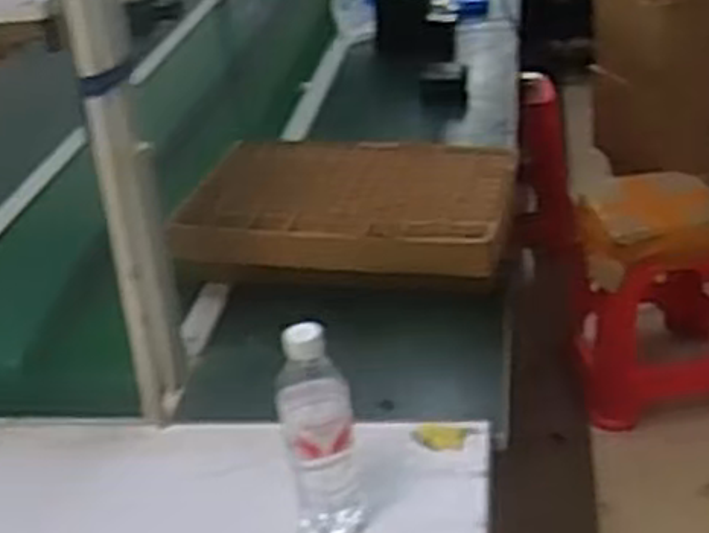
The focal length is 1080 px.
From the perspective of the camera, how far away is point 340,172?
5.244ft

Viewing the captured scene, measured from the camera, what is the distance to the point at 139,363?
131.5cm

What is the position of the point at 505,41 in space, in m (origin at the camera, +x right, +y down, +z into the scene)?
(0.378, -0.560, 2.672)

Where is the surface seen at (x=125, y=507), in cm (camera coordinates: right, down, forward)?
(-23.8, 25.0, 114.3)

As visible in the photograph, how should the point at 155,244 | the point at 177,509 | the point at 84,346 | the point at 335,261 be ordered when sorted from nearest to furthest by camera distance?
the point at 177,509 → the point at 155,244 → the point at 335,261 → the point at 84,346

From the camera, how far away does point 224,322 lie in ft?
4.96

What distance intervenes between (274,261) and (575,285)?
137.4cm

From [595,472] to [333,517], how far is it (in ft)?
5.02

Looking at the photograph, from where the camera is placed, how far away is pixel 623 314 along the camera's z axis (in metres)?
2.45

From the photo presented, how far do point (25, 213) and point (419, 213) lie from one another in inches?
29.94

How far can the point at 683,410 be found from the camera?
8.141 feet

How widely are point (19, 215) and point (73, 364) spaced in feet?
1.25

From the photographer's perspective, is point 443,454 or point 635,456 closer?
point 443,454

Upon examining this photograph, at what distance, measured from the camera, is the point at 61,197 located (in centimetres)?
191.0

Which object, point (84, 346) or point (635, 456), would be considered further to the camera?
point (635, 456)

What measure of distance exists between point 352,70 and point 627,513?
1209mm

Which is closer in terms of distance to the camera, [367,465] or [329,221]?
[367,465]

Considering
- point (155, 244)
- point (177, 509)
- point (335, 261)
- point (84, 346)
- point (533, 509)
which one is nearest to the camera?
point (177, 509)

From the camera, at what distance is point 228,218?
150.3 cm

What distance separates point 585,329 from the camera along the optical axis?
2619mm

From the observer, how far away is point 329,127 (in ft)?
8.77

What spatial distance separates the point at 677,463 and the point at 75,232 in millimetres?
1409

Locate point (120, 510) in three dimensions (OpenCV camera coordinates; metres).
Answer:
(-0.242, 0.253, 1.140)
